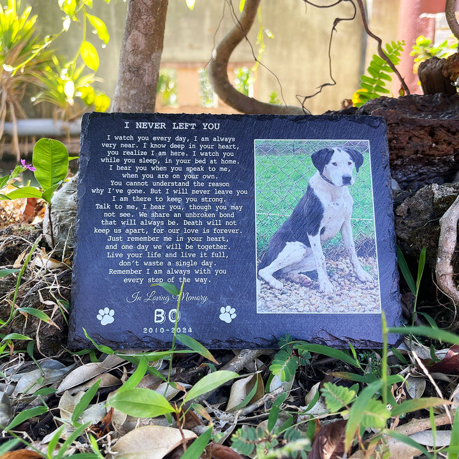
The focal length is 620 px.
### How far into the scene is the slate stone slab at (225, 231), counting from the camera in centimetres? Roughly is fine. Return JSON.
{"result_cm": 48}

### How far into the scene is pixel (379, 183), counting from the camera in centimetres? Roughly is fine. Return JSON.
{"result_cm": 49}

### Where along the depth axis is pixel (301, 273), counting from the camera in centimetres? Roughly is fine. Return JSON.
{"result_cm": 47}

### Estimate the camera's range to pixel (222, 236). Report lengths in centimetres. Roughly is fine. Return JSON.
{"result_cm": 48}

